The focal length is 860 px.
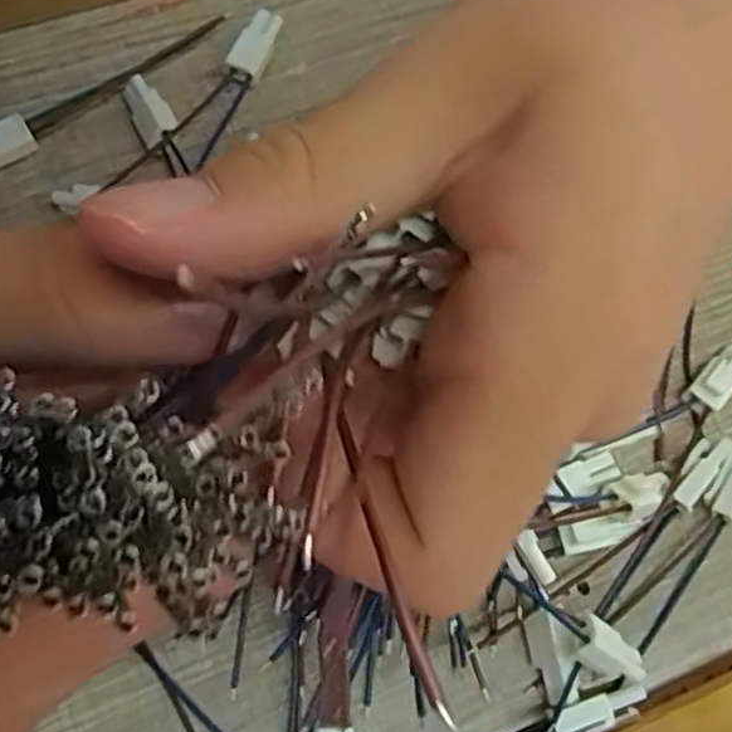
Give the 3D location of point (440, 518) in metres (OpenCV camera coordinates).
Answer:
(0.010, 0.021, 0.116)

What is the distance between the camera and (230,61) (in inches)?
10.87

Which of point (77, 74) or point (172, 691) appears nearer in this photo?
point (172, 691)

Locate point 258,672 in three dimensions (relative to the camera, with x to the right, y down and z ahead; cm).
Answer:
(-2.8, 8.0, 22.1)

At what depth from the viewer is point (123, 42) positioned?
28.9 cm

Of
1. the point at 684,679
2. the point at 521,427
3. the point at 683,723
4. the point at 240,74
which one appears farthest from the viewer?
the point at 240,74

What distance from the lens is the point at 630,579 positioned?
23.5 cm

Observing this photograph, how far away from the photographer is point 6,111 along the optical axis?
280 mm

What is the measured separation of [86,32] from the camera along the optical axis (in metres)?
0.288

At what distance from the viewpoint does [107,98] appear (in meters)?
0.280

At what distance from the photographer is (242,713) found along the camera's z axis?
0.218m

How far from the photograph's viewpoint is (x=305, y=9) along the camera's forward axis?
296mm

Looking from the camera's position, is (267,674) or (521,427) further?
(267,674)

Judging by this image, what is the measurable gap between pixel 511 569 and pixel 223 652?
0.262ft

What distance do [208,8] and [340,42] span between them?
0.151 ft

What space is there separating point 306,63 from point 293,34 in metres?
0.011

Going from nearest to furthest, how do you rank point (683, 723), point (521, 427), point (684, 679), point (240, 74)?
point (521, 427)
point (683, 723)
point (684, 679)
point (240, 74)

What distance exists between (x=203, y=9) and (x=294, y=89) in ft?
0.138

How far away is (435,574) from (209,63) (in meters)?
0.220

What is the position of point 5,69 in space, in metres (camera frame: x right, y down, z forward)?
(-0.115, -0.094, 0.283)

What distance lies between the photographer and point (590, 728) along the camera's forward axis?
21.3 cm

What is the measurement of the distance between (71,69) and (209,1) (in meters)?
0.052

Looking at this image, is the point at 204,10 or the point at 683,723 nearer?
the point at 683,723
